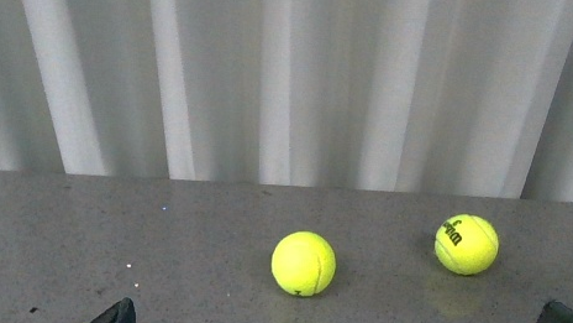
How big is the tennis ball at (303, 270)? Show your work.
Actual size ~ 6.6 cm
Endpoints: (303, 232), (303, 296)
Size in pixels = 296 - 232 = 64 px
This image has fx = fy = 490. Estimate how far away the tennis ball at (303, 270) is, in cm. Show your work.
Depth = focal length * actual size / size in pixels = 490 * 6.6 / 64 = 50.5 cm
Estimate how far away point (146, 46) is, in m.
0.648
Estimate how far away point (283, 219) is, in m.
0.664
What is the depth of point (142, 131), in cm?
73.1
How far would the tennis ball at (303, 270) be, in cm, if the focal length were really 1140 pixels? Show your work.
Depth = focal length * actual size / size in pixels = 1140 * 6.6 / 64 = 117.6 cm
